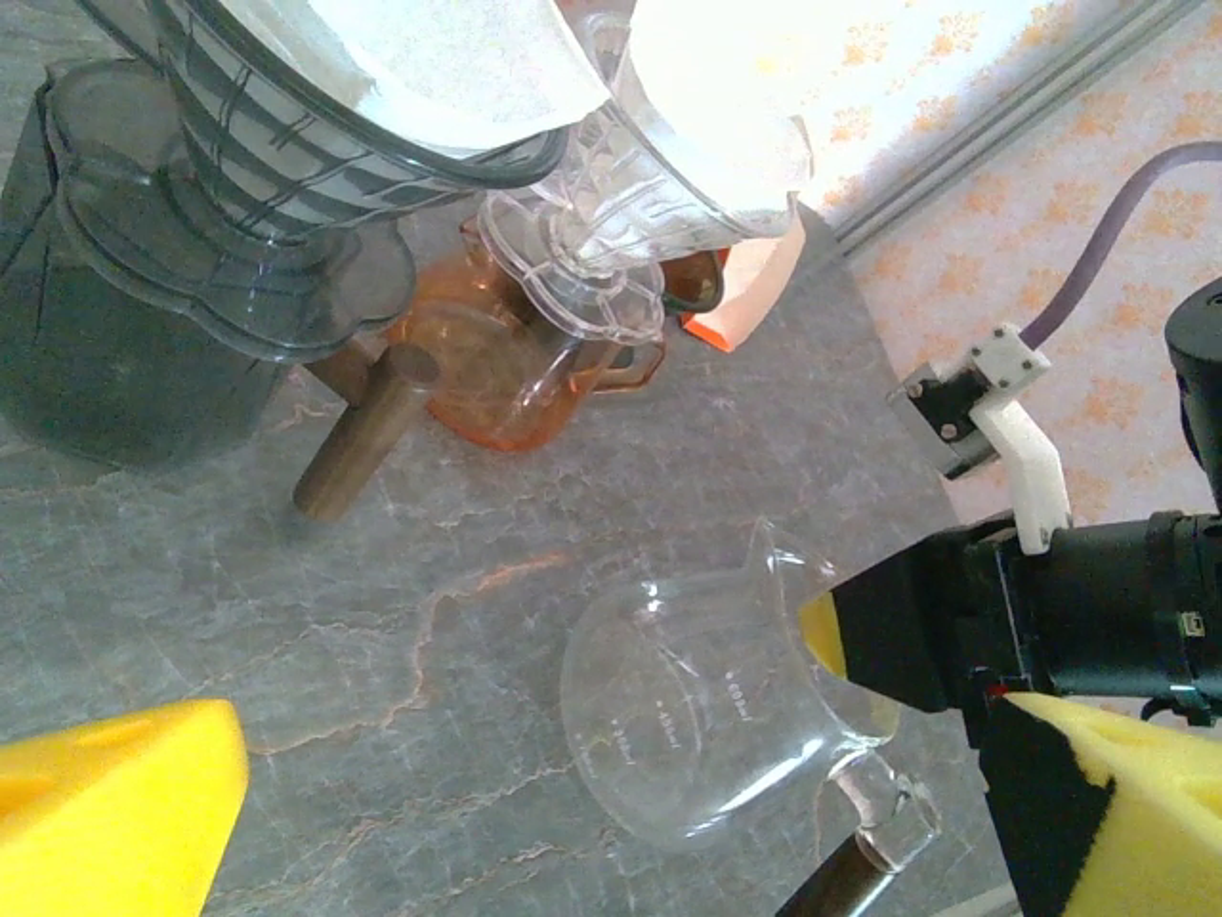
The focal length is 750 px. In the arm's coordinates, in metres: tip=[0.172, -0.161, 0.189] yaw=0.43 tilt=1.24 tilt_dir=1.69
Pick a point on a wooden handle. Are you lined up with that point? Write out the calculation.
Wooden handle: at (405, 377)
Where the gripper would land, going straight down: (168, 901)
Offset right in the image ≈ -0.003 m
Offset up in the image ≈ 0.128 m
Image right, in the arm's axes = (cos(yaw), sin(yaw)) = (cos(0.43), sin(0.43)) = (0.909, 0.417)
Image up, in the arm's axes = (-sin(yaw), cos(yaw)) = (-0.417, 0.909)
Move = offset right * image right + offset up * image up = -0.003 * (0.909, 0.417) + 0.128 * (-0.417, 0.909) = (-0.056, 0.115) m
Goal = tip + move = (0.172, -0.161) + (-0.056, 0.115) = (0.116, -0.046) m
Distance to move = sqrt((-0.056)^2 + 0.115^2) = 0.128 m
Lined up (within 0.02 m)? 0.128 >= 0.02, so no
